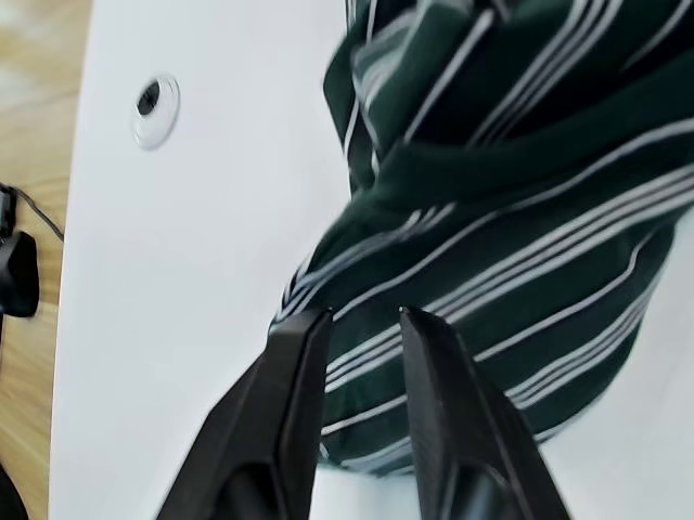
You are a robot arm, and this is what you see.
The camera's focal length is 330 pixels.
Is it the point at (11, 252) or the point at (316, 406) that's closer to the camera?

Looks like the point at (316, 406).

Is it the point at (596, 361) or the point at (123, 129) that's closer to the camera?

Looks like the point at (596, 361).

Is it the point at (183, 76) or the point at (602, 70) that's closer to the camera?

Looks like the point at (602, 70).

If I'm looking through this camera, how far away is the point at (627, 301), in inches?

I'd say 4.6 in.

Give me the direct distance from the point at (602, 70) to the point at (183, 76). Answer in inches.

It comes to 10.2 in.

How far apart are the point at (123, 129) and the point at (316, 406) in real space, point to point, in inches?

Around 12.2 in.

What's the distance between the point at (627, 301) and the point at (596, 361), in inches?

Around 0.9 in, point to point.

